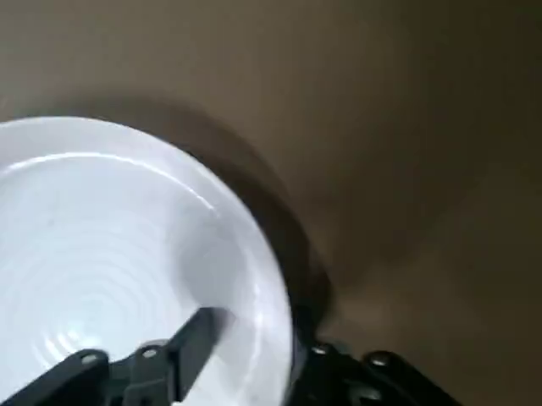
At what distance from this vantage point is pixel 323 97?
0.151 m

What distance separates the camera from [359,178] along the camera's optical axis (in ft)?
0.501

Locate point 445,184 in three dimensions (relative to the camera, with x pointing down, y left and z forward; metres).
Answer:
(-0.009, -0.082, 0.154)

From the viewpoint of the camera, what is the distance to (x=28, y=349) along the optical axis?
0.487ft

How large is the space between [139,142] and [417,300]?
146 millimetres

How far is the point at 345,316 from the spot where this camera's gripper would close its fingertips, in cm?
4.4

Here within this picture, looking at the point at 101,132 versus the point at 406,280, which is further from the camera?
the point at 406,280

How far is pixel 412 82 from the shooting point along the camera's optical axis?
0.151 meters

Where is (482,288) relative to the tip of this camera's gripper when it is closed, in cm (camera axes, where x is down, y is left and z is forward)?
(-1.4, -11.0, 0.2)

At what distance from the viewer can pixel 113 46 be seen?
0.483ft

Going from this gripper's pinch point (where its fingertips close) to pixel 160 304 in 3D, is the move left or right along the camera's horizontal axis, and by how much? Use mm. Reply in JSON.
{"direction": "left", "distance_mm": 42}

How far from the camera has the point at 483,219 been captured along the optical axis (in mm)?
155

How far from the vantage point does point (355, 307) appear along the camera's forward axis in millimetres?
156

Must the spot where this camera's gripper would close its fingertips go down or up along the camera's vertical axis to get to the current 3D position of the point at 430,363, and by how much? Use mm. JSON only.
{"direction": "down", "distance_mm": 23}

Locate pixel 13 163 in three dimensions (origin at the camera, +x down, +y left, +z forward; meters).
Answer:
(-0.018, 0.111, 0.140)

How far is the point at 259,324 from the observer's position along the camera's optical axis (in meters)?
0.148

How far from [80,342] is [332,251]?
0.401 ft

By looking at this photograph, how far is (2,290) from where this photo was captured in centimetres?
14.7

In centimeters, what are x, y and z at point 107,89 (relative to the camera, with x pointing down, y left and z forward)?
(-5.3, 7.5, 14.8)

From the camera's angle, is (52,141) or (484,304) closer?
(52,141)

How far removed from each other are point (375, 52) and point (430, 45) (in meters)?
0.026

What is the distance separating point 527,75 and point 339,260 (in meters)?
0.123

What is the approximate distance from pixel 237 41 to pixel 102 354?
136mm

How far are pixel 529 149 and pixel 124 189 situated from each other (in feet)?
0.619
